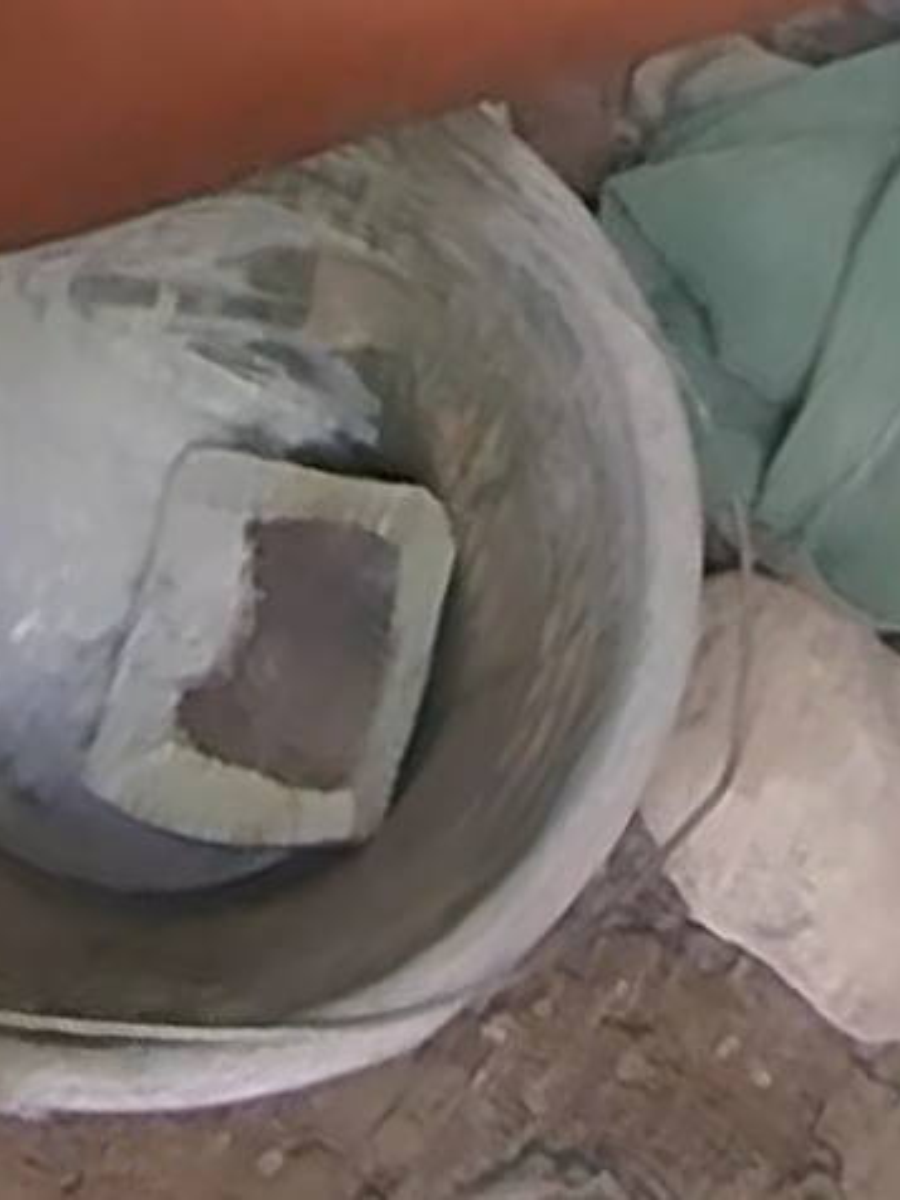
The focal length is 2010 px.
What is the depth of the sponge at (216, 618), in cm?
56.8
